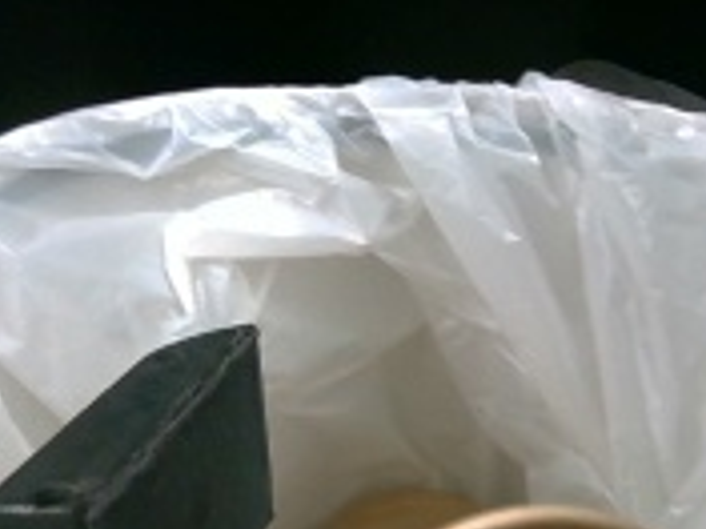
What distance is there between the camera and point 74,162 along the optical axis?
0.610 ft

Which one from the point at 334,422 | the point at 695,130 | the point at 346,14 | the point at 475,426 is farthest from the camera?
the point at 346,14

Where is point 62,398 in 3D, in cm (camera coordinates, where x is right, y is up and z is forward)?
(-5.2, -2.5, 17.1)

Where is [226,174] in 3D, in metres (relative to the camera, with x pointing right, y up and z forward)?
(-0.025, 0.019, 0.194)

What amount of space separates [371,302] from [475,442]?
69mm

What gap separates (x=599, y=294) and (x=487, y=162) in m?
0.040

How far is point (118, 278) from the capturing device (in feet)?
0.590

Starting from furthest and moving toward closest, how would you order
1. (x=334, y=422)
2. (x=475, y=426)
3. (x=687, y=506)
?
(x=475, y=426), (x=334, y=422), (x=687, y=506)

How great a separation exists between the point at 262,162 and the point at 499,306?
0.207ft

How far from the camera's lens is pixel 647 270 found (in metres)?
0.188

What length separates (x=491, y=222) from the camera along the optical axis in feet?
0.646

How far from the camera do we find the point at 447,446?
0.256 metres

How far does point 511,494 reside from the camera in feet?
0.838

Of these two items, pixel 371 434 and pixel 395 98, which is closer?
pixel 395 98

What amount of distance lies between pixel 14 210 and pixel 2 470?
0.049 metres

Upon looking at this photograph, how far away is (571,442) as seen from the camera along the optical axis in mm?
217

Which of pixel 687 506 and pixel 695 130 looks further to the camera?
pixel 695 130

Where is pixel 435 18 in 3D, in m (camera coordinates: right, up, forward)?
(0.151, 0.437, 1.575)

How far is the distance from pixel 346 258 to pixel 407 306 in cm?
2.4

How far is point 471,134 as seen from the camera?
19.8 cm

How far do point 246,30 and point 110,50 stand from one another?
0.228 m

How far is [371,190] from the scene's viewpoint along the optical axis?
199mm
